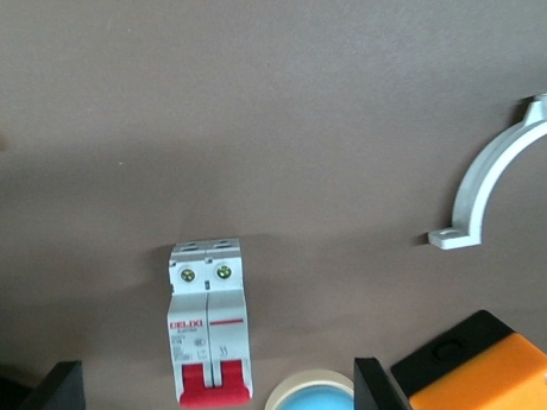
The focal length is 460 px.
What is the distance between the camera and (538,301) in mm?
290

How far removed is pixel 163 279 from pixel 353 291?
0.112m

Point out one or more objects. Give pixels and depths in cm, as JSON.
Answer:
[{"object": "circuit breaker", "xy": [209, 317], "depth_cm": 20.4}]

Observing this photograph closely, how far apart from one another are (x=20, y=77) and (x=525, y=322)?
32.6 cm

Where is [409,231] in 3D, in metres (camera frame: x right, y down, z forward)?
(0.079, 0.015, 0.272)

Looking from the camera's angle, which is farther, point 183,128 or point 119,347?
point 119,347

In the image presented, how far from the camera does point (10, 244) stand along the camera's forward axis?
0.250 m

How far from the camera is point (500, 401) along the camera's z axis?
230mm

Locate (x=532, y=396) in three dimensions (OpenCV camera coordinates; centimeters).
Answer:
(12.5, 9.3, 22.9)

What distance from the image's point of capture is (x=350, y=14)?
0.243 metres

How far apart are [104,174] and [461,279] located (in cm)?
21.7

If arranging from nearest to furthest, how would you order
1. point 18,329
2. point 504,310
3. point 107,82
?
point 107,82 < point 18,329 < point 504,310

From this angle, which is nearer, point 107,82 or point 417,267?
point 107,82

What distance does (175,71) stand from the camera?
0.788 feet

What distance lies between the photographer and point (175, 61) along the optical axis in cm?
23.9

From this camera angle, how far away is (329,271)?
272 mm

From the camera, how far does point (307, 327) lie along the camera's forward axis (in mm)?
278
